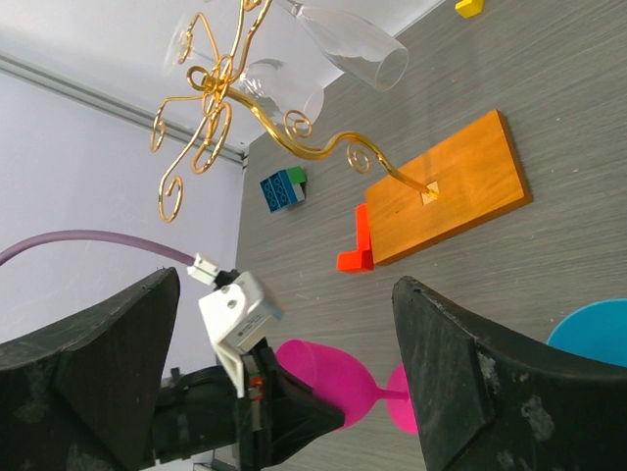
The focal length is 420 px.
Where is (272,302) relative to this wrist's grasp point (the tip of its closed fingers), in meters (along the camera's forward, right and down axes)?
(0.130, -0.016, 0.027)

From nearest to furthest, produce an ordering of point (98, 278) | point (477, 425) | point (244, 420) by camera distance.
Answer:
point (477, 425) < point (244, 420) < point (98, 278)

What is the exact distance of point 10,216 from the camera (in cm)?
75.3

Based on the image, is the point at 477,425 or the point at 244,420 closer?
the point at 477,425

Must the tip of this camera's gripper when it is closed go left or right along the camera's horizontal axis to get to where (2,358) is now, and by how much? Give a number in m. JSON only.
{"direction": "left", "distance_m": 0.044}

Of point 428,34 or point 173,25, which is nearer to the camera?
point 428,34

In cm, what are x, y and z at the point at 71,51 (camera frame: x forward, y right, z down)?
(77.4, -46.0, -34.8)

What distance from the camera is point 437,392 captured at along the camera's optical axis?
0.351 feet

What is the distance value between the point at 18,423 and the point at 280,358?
0.368 metres

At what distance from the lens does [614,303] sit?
23.4 centimetres

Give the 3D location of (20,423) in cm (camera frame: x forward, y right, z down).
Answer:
(6.2, -4.5, 2.9)

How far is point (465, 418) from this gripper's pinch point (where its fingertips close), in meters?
0.076

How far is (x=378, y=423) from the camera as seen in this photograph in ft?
1.764

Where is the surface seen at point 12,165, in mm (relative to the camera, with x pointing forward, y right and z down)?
(772, -575, -134)

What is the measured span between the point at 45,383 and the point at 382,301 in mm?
538

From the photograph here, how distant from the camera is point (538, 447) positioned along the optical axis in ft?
0.219

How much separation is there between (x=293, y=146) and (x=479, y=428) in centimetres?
34.4

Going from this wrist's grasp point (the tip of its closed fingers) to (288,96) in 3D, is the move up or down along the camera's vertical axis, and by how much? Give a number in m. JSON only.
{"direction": "up", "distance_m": 0.178}

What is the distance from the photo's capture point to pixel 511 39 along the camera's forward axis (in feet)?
1.732

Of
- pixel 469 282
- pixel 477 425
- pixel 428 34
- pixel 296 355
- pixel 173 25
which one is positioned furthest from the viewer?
pixel 173 25

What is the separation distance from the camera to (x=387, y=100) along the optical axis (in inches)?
26.79

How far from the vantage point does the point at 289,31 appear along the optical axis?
2.396 ft

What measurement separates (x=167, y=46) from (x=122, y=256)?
42.7cm

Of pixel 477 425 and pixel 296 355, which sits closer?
pixel 477 425

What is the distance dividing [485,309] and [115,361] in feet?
1.448

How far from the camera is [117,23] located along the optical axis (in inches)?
28.08

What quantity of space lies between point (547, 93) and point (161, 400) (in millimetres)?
488
